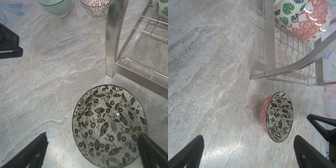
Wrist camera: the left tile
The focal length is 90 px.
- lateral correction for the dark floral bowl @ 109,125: Right
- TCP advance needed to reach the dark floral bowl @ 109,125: 7.9 cm
